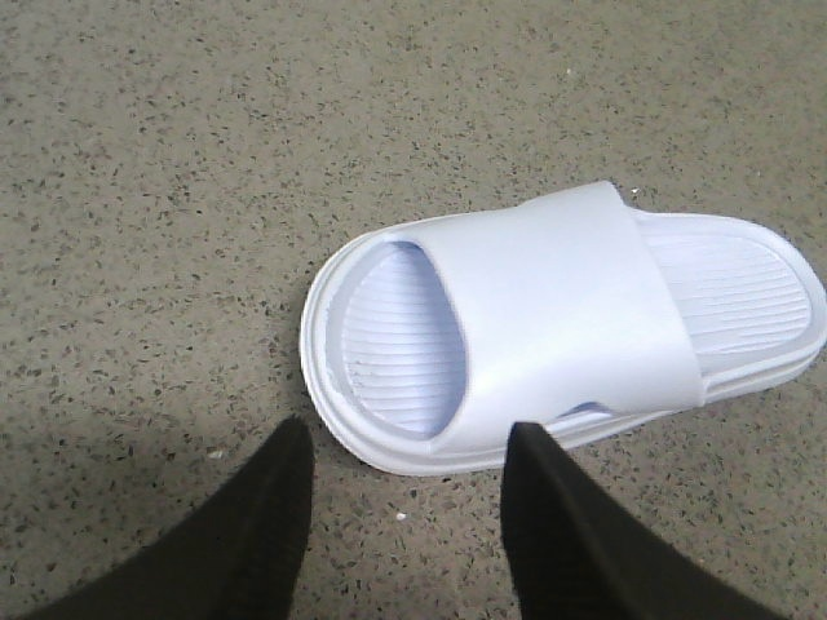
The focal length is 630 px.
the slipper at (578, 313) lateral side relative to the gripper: right
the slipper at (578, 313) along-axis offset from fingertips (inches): 4
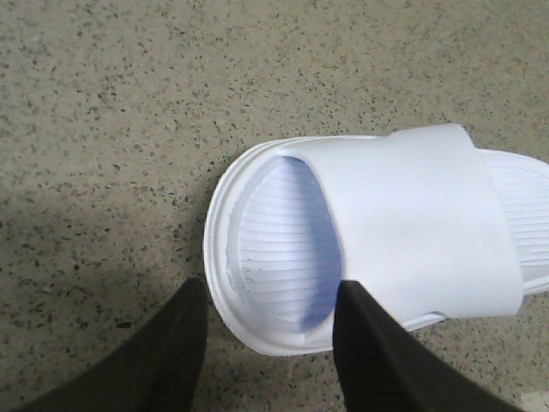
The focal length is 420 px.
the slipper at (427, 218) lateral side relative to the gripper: right
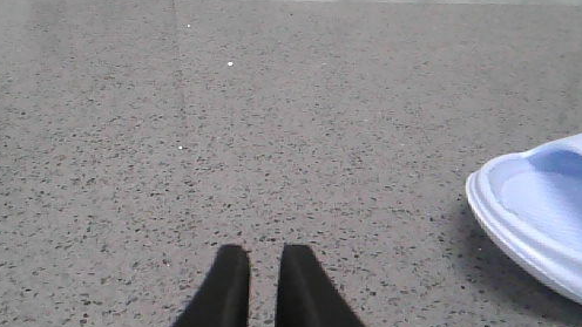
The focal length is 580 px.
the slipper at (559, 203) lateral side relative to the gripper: right
